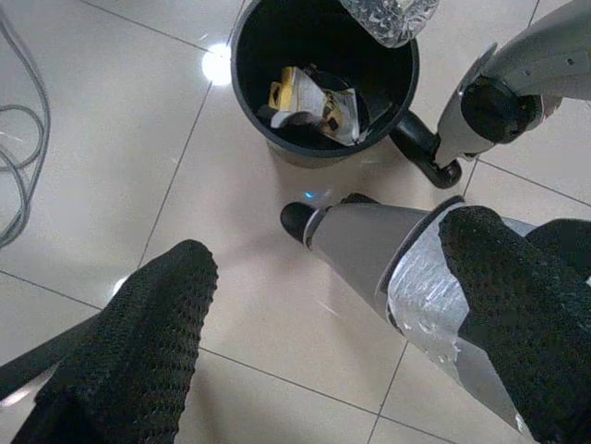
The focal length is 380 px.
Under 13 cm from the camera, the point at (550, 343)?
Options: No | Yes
Yes
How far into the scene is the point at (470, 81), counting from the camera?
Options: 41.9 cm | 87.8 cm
41.9 cm
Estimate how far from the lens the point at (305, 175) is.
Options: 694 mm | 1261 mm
694 mm
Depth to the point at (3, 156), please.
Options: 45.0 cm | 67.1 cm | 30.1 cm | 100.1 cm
67.1 cm
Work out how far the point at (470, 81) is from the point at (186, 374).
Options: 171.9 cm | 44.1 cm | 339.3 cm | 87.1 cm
44.1 cm
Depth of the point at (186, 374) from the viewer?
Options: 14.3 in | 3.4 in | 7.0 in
3.4 in
